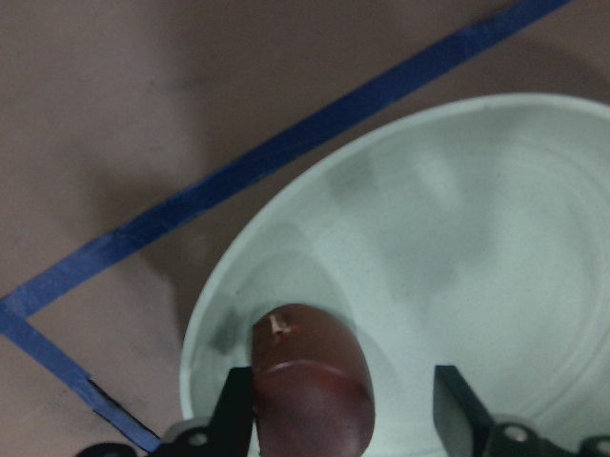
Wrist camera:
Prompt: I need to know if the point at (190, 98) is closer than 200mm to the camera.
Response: yes

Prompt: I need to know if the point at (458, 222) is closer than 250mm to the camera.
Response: yes

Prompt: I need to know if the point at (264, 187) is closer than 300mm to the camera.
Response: yes

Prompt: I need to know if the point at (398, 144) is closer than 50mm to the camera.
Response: no

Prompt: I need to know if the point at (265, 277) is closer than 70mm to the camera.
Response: no

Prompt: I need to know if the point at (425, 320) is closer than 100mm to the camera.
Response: no

